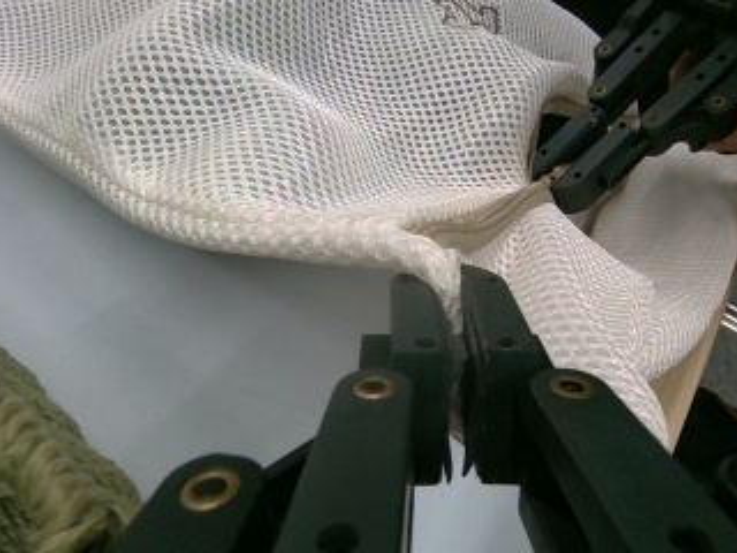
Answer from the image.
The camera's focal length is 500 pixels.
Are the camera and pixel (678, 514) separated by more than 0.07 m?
Nope.
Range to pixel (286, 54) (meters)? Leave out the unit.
0.215
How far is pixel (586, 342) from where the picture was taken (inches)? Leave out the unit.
5.3
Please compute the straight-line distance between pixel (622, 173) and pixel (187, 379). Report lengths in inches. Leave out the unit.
7.9
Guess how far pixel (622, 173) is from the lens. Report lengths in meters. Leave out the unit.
0.203
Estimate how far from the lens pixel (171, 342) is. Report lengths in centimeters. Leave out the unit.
22.2
